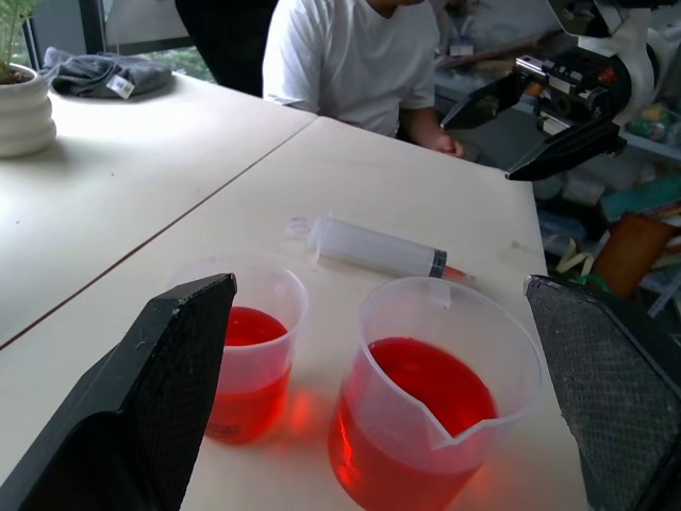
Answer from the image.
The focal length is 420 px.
Q1. Can you tell how far point x=403, y=445 is from the camera?
A1. About 19.4 centimetres

Q2. Estimate, in the real 3D scene, the distance from point x=309, y=237 to point x=90, y=93.
A2. About 45.7 centimetres

Q3. Which one is less deep in the scene, point x=389, y=467 or point x=309, y=237?
A3. Point x=389, y=467

